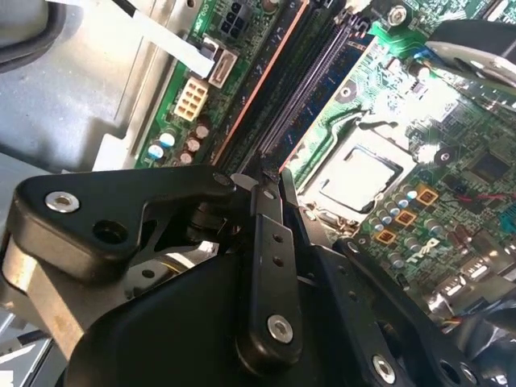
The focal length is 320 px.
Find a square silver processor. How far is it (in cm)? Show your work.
Position in the image: (368, 165)
Endpoints: (329, 210), (389, 141)
Size in the image = √((389 − 329)² + (210 − 141)²) = 91 px
Physical size ≈ 5.4 cm
Depth = focal length × physical size / size in the image = 320 × 5.4 / 91 = 19.0 cm
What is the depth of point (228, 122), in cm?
15.7
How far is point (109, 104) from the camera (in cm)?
18.1
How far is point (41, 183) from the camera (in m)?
0.071
